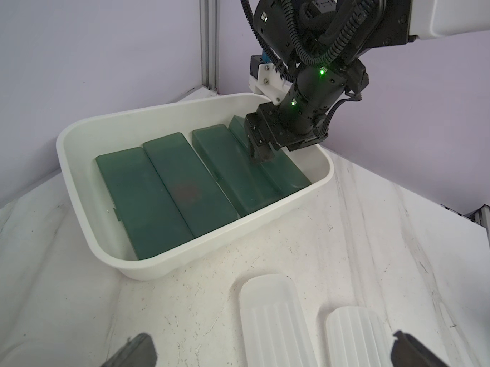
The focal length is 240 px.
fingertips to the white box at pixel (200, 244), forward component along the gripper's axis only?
0.167 m
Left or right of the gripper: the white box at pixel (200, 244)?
Left
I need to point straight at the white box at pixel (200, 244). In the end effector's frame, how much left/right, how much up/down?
0.088 m to the left, 0.067 m down
